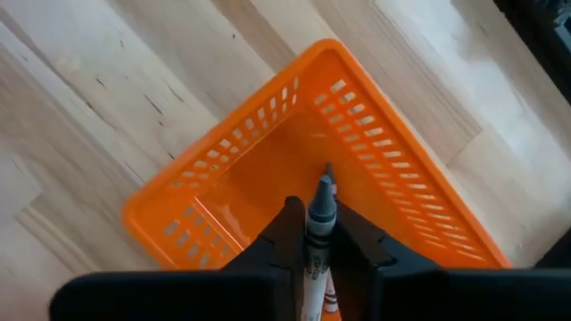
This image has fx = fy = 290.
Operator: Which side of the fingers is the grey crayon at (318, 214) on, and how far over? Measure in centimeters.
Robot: left by 0.2 cm
